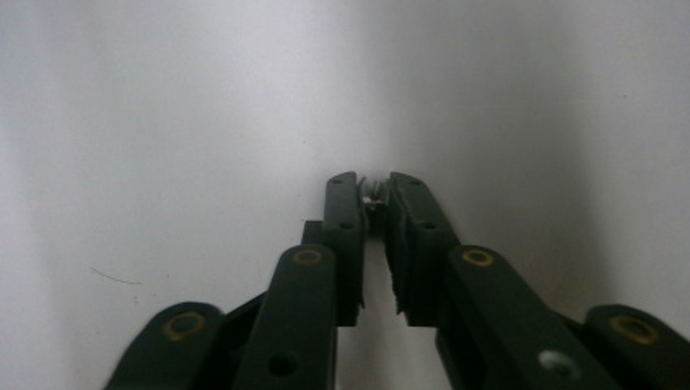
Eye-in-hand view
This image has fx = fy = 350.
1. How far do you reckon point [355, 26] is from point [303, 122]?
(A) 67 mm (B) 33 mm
B
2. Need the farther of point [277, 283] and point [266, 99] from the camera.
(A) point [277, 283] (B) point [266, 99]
B
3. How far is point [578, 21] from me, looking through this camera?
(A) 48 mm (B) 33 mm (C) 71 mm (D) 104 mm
D
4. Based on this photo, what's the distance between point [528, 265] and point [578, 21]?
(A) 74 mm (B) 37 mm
A
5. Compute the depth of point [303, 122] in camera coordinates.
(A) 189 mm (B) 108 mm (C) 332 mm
B
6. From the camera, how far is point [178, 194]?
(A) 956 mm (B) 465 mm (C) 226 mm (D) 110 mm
D
